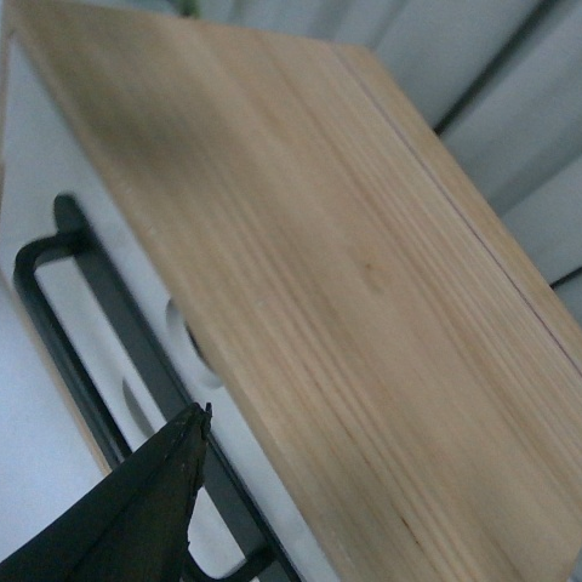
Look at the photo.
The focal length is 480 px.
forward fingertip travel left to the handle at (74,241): 12 centimetres
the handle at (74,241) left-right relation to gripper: left
